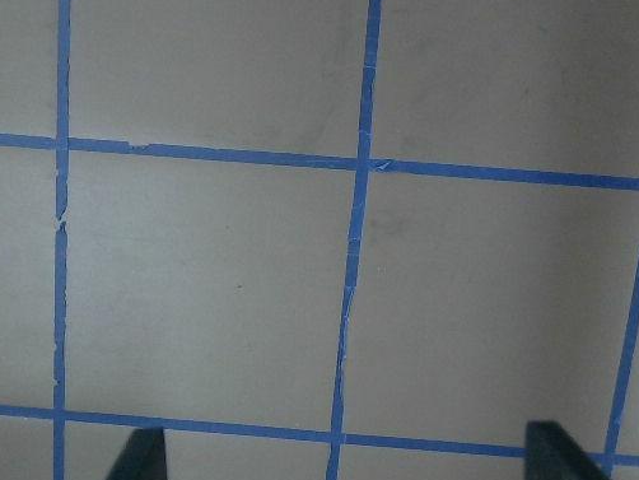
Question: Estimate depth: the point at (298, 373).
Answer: 20.1 inches

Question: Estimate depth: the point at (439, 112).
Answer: 18.5 inches

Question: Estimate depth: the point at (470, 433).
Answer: 20.5 inches

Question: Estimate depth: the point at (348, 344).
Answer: 19.9 inches

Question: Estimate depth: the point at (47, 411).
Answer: 20.2 inches

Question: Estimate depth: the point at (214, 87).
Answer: 18.2 inches

